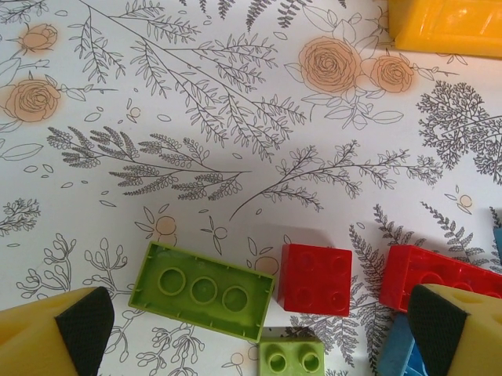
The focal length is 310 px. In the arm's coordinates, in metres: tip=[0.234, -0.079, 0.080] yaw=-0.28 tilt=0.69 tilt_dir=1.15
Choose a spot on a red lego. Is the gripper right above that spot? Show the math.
Red lego: pixel (315, 279)
Where the gripper would land: (245, 285)
Error right in the image ~ 0.032 m
Error up in the image ~ 0.003 m
Image right, in the arm's axes = (cos(yaw), sin(yaw)) = (cos(-0.28), sin(-0.28)) = (0.961, -0.276)
Image up, in the arm's axes = (-sin(yaw), cos(yaw)) = (0.276, 0.961)
Move = error right * image right + error up * image up = 0.032 * (0.961, -0.276) + 0.003 * (0.276, 0.961) = (0.032, -0.006) m
New position = tip + move = (0.234, -0.079) + (0.032, -0.006) = (0.266, -0.085) m
Length of the move = sqrt(0.032**2 + (-0.006)**2) = 0.033 m
Lined up (within 0.02 m)? 0.033 >= 0.02, so no
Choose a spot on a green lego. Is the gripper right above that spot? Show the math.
Green lego: pixel (202, 289)
Where the gripper would land: (245, 285)
Error right in the image ~ -0.020 m
Error up in the image ~ -0.002 m
Image right, in the arm's axes = (cos(yaw), sin(yaw)) = (cos(-0.28), sin(-0.28)) = (0.961, -0.276)
Image up, in the arm's axes = (-sin(yaw), cos(yaw)) = (0.276, 0.961)
Move = error right * image right + error up * image up = -0.020 * (0.961, -0.276) + (-0.002) * (0.276, 0.961) = (-0.020, 0.004) m
New position = tip + move = (0.234, -0.079) + (-0.020, 0.004) = (0.214, -0.075) m
Length of the move = sqrt((-0.020)**2 + 0.004**2) = 0.02040 m
Lined up (within 0.02 m)? 0.02040 >= 0.02, so no
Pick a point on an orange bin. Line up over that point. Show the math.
Orange bin: pixel (447, 27)
Where the gripper would land: (245, 285)
Error right in the image ~ 0.111 m
Error up in the image ~ 0.137 m
Image right, in the arm's axes = (cos(yaw), sin(yaw)) = (cos(-0.28), sin(-0.28)) = (0.961, -0.276)
Image up, in the arm's axes = (-sin(yaw), cos(yaw)) = (0.276, 0.961)
Move = error right * image right + error up * image up = 0.111 * (0.961, -0.276) + 0.137 * (0.276, 0.961) = (0.144, 0.101) m
New position = tip + move = (0.234, -0.079) + (0.144, 0.101) = (0.378, 0.022) m
Length of the move = sqrt(0.144**2 + 0.101**2) = 0.176 m
Lined up before moving (within 0.02 m)? 0.176 >= 0.02, so no
